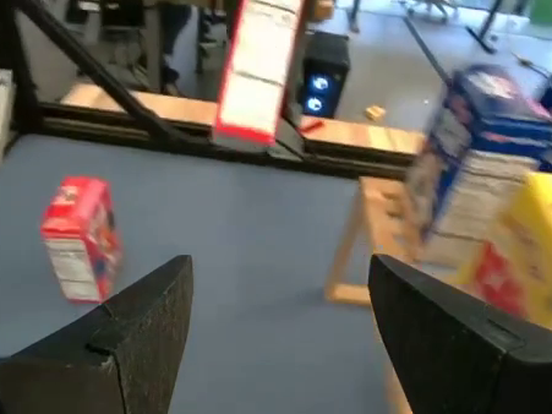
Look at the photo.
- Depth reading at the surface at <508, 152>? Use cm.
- around 23.4 cm
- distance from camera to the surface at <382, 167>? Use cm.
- around 68.0 cm
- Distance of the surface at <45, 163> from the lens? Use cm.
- around 57.6 cm
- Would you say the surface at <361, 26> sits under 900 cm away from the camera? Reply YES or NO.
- YES
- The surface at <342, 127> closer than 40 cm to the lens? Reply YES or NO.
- NO
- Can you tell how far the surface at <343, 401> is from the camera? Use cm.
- around 39.0 cm
